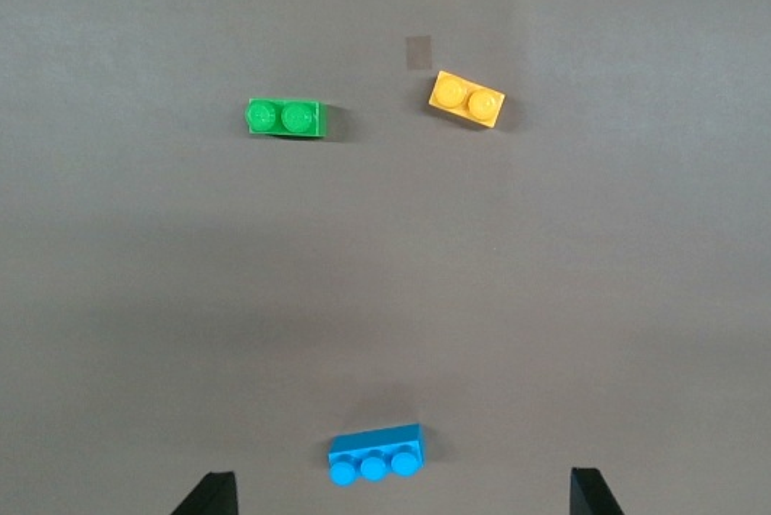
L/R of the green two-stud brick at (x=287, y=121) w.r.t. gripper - Left
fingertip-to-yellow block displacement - Right: 32 millimetres, up: 182 millimetres, forward: 355 millimetres
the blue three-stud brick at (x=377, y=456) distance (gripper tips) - 424 millimetres
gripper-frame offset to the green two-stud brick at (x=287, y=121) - Left: 125 millimetres, up: 160 millimetres, forward: 339 millimetres
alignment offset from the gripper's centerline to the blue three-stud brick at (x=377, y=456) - Left: 56 millimetres, down: 162 millimetres
